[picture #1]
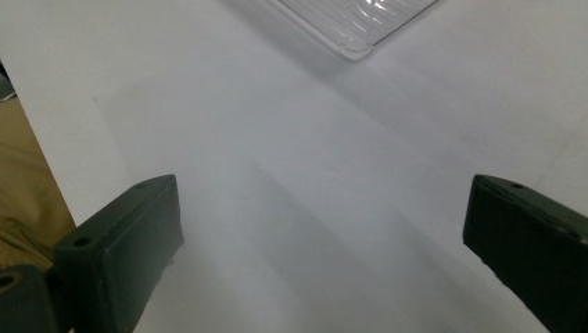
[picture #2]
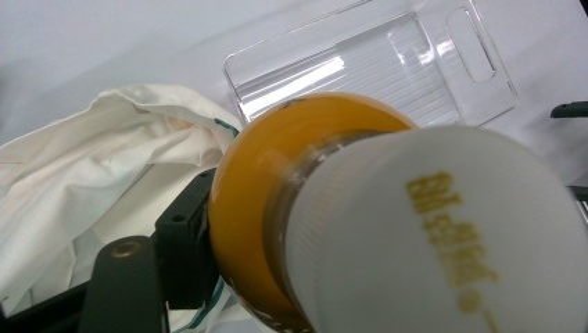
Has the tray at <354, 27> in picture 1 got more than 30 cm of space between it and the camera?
no
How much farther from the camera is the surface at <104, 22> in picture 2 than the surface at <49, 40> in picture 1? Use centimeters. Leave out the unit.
10.9
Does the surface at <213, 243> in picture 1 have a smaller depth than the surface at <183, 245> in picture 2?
no
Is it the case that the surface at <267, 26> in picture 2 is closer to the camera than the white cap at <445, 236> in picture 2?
no
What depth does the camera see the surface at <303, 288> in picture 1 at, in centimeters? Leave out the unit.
11.7
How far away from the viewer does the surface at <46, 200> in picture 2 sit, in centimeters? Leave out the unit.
20.8
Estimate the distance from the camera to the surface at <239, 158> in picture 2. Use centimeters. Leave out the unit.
8.4
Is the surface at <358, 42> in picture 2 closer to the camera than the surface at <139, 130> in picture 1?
no
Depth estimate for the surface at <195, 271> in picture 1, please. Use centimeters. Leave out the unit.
12.4
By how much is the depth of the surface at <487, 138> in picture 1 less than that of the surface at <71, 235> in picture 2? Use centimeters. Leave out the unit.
8.9
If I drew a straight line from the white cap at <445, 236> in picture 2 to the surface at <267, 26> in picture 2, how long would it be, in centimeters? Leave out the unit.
33.5
